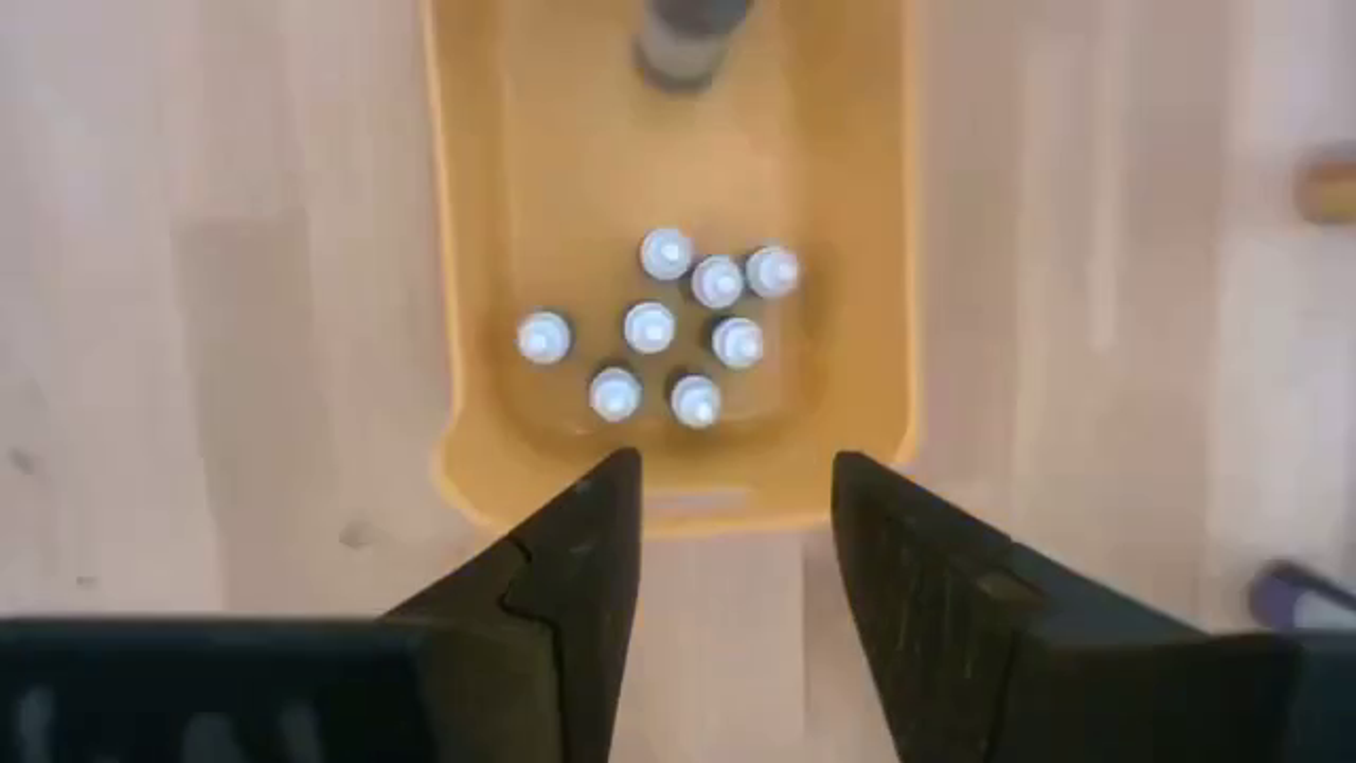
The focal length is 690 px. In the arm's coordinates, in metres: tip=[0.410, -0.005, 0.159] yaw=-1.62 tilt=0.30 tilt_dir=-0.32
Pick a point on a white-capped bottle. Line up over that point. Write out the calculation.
White-capped bottle: at (543, 329)
Where the gripper would land: (673, 401)
Offset right in the image ≈ -0.046 m
Offset up in the image ≈ 0.026 m
Image right, in the arm's axes = (cos(yaw), sin(yaw)) = (cos(-1.62), sin(-1.62)) = (-0.049, -0.999)
Image up, in the arm's axes = (-sin(yaw), cos(yaw)) = (0.999, -0.049)
Move = offset right × image right + offset up × image up = -0.046 × (-0.049, -0.999) + 0.026 × (0.999, -0.049) = (0.028, 0.045) m
Target = tip + move = (0.410, -0.005) + (0.028, 0.045) = (0.438, 0.040) m
Distance to move = √(0.028² + 0.045²) = 0.053 m
Lined up before moving (within 0.02 m)? 0.053 ≥ 0.02, so no
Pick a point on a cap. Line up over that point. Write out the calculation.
Cap: at (615, 388)
Where the gripper would land: (673, 401)
Offset right in the image ≈ -0.021 m
Offset up in the image ≈ 0.005 m
Image right, in the arm's axes = (cos(yaw), sin(yaw)) = (cos(-1.62), sin(-1.62)) = (-0.049, -0.999)
Image up, in the arm's axes = (-sin(yaw), cos(yaw)) = (0.999, -0.049)
Move = offset right × image right + offset up × image up = -0.021 × (-0.049, -0.999) + 0.005 × (0.999, -0.049) = (0.006, 0.021) m
Target = tip + move = (0.410, -0.005) + (0.006, 0.021) = (0.416, 0.016) m
Distance to move = √(0.006² + 0.021²) = 0.022 m
Lined up before moving (within 0.02 m)? 0.022 ≥ 0.02, so no
